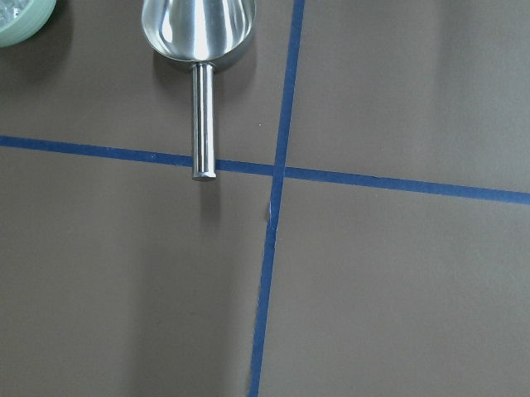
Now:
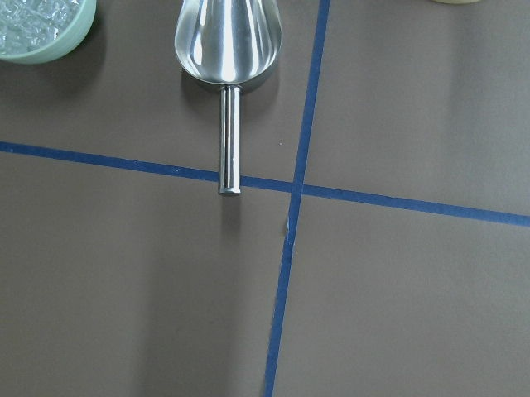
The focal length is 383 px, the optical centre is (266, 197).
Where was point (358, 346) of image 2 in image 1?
[347, 334]
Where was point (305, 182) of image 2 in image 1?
[286, 164]
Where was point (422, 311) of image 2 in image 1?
[413, 295]
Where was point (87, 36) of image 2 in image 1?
[51, 17]
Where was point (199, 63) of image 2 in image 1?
[169, 41]
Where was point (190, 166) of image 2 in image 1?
[165, 151]
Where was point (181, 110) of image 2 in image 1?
[154, 92]
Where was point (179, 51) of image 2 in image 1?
[147, 29]
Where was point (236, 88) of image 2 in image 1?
[208, 66]
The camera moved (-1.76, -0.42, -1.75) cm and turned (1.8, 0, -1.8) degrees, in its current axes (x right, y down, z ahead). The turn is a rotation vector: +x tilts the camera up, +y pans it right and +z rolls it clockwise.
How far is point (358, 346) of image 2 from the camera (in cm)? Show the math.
Same point in image 1: (347, 334)
Lens distortion: small
Without the rotation = (347, 334) rotated by (-1.8, 0, 1.8) degrees = (343, 350)
Disparity in x = 343 - 358 = -15 px
Pixels from centre = 343 - 266 = 77 px
Depth = (focal length * move right - pixels from centre * move ahead) / disparity = (383 * (-1.76) - 77 * (-1.75)) / (-15) = (-674.08 - (-134.75)) / (-15) = -539.33 / (-15) = 36.0 cm
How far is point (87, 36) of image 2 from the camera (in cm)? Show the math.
Same point in image 1: (51, 17)
Lens distortion: small
Without the rotation = (51, 17) rotated by (-1.8, 0, 1.8) degrees = (60, 25)
Disparity in x = 60 - 87 = -27 px
Pixels from centre = 60 - 266 = -206 px
Depth = (focal length * move right - pixels from centre * move ahead) / disparity = (383 * (-1.76) - (-206) * (-1.75)) / (-27) = (-674.08 - 360.5) / (-27) = -1034.58 / (-27) = 38.3 cm
